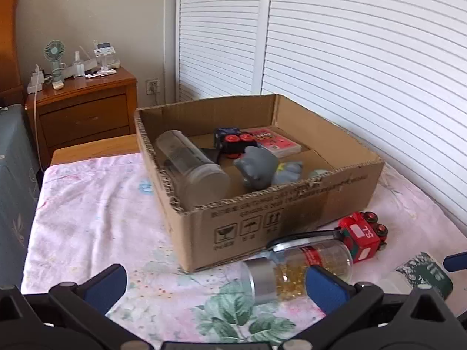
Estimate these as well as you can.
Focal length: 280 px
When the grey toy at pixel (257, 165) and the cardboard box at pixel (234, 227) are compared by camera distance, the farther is the grey toy.
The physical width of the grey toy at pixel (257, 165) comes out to 4.3 cm.
